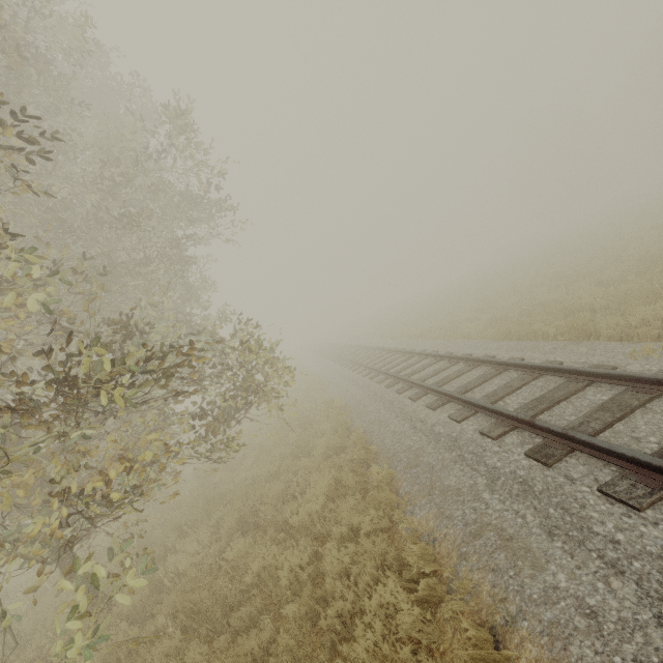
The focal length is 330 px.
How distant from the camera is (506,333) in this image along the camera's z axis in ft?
35.2

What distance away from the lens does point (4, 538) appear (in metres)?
4.53

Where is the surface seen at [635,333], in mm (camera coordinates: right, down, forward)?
(6101, 31, 6652)

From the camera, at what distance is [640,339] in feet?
21.6

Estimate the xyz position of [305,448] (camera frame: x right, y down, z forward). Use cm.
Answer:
(-80, 355, 1009)

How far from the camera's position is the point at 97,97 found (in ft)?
44.9

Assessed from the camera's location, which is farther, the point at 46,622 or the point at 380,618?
the point at 46,622

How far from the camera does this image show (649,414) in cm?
421

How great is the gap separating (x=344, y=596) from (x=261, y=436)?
10211 millimetres

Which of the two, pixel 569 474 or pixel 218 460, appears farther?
pixel 218 460

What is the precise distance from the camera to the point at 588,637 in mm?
2521

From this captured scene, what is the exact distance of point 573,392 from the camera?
5398 millimetres

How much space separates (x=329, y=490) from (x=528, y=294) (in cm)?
1348

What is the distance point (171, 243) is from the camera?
9273mm

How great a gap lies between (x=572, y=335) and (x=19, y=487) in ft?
32.8

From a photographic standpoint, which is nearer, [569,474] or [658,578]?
[658,578]

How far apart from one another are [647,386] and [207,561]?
318 inches

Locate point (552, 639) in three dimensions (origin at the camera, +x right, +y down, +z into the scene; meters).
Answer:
(1.76, 2.45, 2.64)

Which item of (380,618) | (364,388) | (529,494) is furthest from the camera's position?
(364,388)

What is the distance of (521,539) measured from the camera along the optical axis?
3572 mm

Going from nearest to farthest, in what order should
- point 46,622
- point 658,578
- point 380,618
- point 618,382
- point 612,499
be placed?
point 658,578
point 612,499
point 380,618
point 618,382
point 46,622

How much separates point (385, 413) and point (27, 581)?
1080 centimetres
